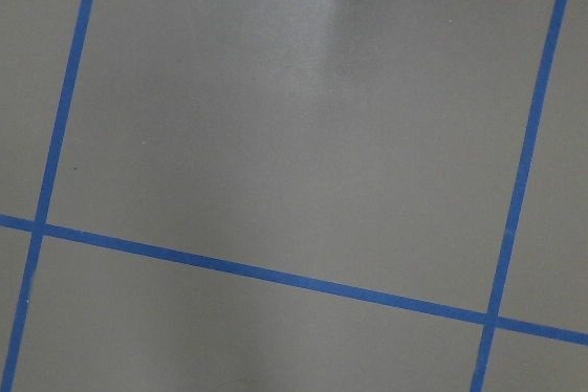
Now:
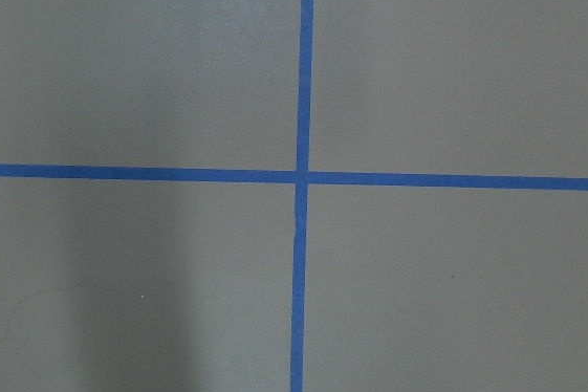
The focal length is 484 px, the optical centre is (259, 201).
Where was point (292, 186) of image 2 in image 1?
[480, 326]
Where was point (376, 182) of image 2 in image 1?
[557, 337]
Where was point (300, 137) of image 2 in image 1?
[496, 284]
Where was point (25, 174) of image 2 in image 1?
[245, 274]
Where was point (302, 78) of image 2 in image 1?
[508, 230]
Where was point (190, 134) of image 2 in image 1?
[397, 264]
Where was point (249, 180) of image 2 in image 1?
[443, 315]
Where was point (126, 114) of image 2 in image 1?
[343, 236]
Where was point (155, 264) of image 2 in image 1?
[344, 375]
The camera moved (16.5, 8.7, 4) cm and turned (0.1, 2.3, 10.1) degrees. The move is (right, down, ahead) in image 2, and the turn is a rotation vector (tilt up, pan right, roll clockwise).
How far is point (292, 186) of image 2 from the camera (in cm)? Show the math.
In image 1: (480, 326)
Lens distortion: small
Corrected for the turn = (480, 326) rotated by (-0.1, -2.3, -10.1) degrees = (475, 286)
Shift in x = 475 - 292 = 183 px
Pixels from centre = 475 - 259 = 216 px
Depth = (focal length × move right - pixels from centre × move ahead) / shift = (484 × 16.5 - 216 × 4) / 183 = (7986 - 864) / 183 = 7122 / 183 = 38.9 cm
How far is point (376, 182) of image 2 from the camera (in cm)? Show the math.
In image 1: (557, 337)
Lens distortion: small
Corrected for the turn = (557, 337) rotated by (-0.1, -2.3, -10.1) degrees = (550, 283)
Shift in x = 550 - 376 = 174 px
Pixels from centre = 550 - 259 = 291 px
Depth = (focal length × move right - pixels from centre × move ahead) / shift = (484 × 16.5 - 291 × 4) / 174 = (7986 - 1164) / 174 = 6822 / 174 = 39.2 cm
